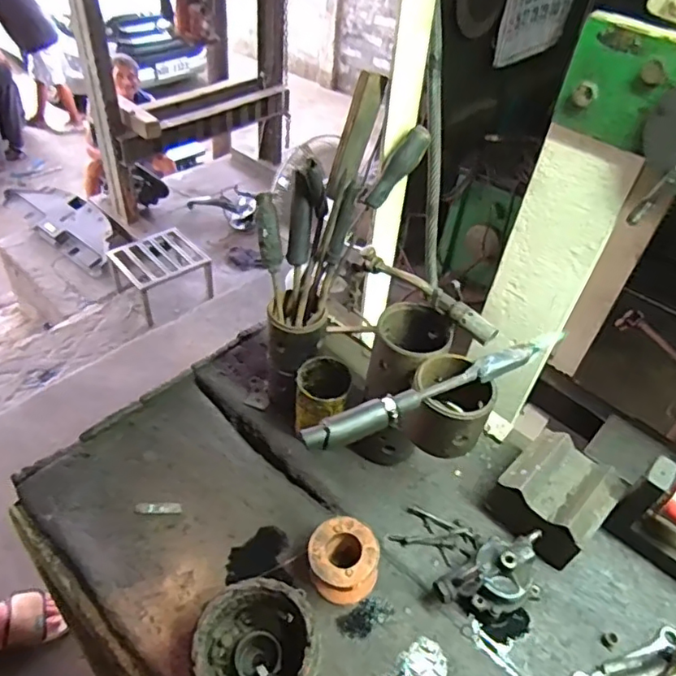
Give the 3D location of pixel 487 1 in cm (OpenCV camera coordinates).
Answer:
(50.8, -114.2, 193.1)

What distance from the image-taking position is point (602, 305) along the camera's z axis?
1.132 m

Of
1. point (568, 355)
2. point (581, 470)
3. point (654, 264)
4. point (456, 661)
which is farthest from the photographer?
point (654, 264)

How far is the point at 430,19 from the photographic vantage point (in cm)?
59.7

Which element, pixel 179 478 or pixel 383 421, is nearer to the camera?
pixel 383 421

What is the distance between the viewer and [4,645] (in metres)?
1.317

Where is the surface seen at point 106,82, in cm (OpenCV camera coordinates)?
(-99.6, -110.1, 245.5)

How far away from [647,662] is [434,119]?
0.666 meters

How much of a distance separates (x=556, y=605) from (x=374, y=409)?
35.9 cm

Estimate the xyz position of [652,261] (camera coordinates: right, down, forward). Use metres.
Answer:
(1.128, -0.276, 2.046)

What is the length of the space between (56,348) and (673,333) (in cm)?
240.5

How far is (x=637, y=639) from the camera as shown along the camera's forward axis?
66.7 centimetres

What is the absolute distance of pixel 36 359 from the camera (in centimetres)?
229.2

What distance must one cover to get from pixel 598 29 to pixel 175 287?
2109mm

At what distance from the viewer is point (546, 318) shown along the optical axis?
87.6cm

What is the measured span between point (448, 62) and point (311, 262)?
1722mm

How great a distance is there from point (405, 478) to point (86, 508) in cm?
42.3

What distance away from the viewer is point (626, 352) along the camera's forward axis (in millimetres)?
2203

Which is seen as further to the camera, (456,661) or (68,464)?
(68,464)

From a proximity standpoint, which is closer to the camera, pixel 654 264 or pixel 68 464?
pixel 68 464

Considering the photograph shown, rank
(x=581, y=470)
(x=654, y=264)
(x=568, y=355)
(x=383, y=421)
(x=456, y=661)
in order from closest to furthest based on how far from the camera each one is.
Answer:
(x=383, y=421) < (x=456, y=661) < (x=581, y=470) < (x=568, y=355) < (x=654, y=264)

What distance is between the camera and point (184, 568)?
70.0 centimetres

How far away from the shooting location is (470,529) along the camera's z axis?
2.446ft
